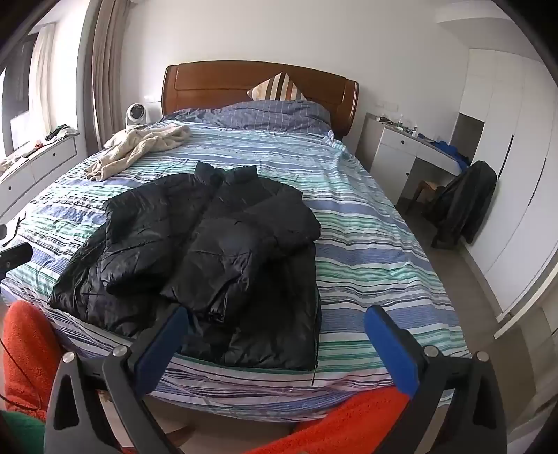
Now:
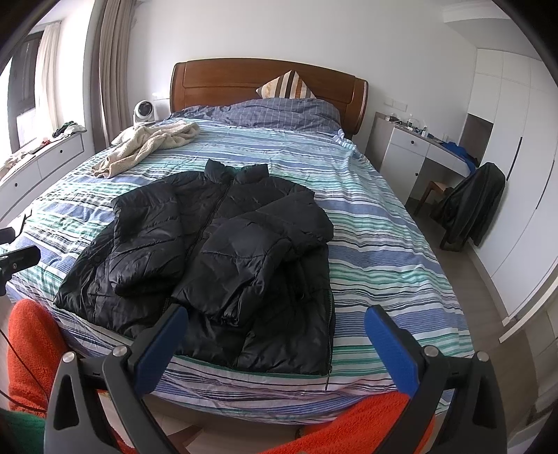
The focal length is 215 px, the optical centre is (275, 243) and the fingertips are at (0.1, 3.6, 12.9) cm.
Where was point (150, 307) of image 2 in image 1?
[140, 305]
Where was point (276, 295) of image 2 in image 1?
[262, 292]
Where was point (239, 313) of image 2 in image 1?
[225, 309]
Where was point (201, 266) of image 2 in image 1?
[189, 265]
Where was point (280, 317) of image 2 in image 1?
[266, 314]
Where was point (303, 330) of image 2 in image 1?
[289, 326]
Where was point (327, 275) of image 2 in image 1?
[314, 273]
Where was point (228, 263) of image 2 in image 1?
[215, 262]
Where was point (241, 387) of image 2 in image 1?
[230, 383]
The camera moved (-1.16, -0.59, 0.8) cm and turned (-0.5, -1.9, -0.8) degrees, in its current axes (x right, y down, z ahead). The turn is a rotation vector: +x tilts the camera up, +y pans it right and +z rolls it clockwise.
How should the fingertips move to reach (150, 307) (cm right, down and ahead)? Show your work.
Same point in image 1: (140, 305)
Lens distortion: too large to triangulate
Depth by eye ≈ 26.1 cm
Right of the camera ≈ -18.0 cm
Down from the camera ≈ 9.2 cm
From the fingertips = (right, down, depth) - fingertips = (-18.0, 9.2, 26.1) - (0.1, 3.6, 12.9) = (-18.1, 5.6, 13.2) cm
Would closing now pinch that exact spot? no
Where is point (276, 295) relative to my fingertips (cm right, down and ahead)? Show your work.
Same point in image 1: (262, 292)
Lens distortion: small
Without the rotation = (262, 292) rotated by (0.5, 1.9, 0.8) degrees = (268, 290)
Parallax in x = 268 - 276 = -8 px, too small to triangulate
Depth by eye ≈ 30.6 cm
Right of the camera = (x - centre x) · depth / focal length = (276 - 275) · 30.6 / 215 = 0.1 cm
Down from the camera = (y - centre y) · depth / focal length = (295 - 243) · 30.6 / 215 = 7.4 cm
From the fingertips = (right, down, depth) - fingertips = (0.1, 7.4, 30.6) - (0.1, 3.6, 12.9) = (0.0, 3.8, 17.7) cm
Would closing now pinch that exact spot? no
